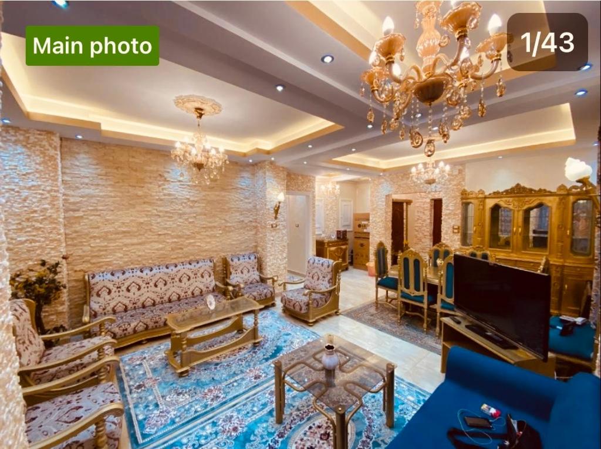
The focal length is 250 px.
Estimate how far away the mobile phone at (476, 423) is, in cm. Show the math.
Edge pixels: (463, 420), (492, 423)
Physical size across the line of sight ≈ 16.4 cm
Size in pixels = √((492 − 463)² + (423 − 420)²) = 29 px
Distance = focal length × physical size ÷ size in pixels = 250 × 16.4 ÷ 29 = 141.4 cm
